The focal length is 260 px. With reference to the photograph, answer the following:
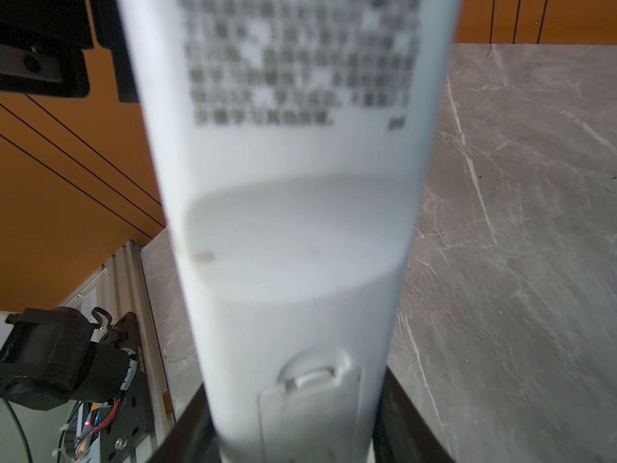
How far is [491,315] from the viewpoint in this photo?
0.783 feet

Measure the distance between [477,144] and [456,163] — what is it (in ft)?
0.124

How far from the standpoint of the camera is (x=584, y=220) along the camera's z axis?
24.7cm

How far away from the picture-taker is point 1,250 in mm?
489

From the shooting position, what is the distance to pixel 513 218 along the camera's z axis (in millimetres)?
274

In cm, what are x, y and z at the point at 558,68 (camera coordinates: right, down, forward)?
(34.3, -20.9, 35.2)

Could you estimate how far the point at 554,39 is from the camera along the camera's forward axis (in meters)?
0.392

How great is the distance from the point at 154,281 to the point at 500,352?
0.513 m

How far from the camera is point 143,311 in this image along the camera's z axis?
1.469 ft

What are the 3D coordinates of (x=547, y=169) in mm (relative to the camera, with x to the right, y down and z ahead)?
(263, -65, 287)

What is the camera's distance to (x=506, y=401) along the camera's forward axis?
0.206 meters

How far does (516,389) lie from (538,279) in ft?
0.307

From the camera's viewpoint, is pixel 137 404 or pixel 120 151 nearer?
pixel 137 404

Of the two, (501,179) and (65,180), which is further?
(65,180)

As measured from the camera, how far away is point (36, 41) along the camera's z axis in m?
0.099

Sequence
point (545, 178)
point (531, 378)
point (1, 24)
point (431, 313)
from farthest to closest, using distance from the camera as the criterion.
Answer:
point (545, 178)
point (431, 313)
point (531, 378)
point (1, 24)

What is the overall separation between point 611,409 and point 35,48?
0.373 meters
